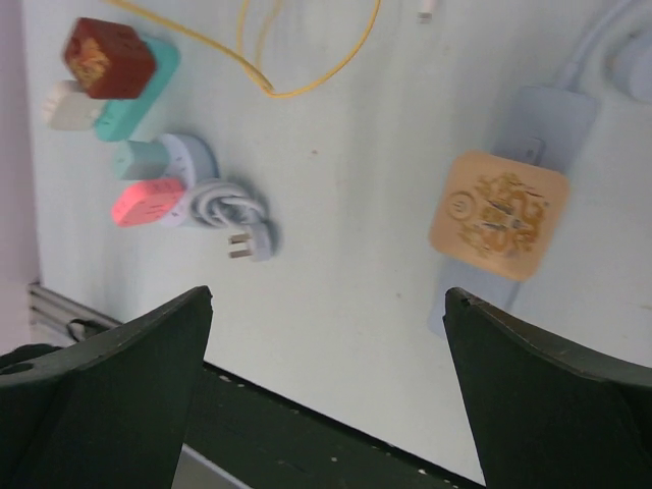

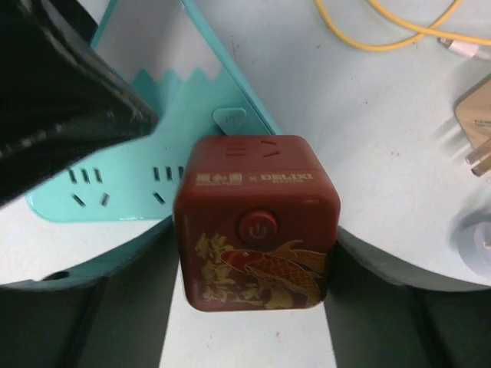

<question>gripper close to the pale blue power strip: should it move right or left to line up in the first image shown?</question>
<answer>left</answer>
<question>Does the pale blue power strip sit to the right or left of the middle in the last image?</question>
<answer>left</answer>
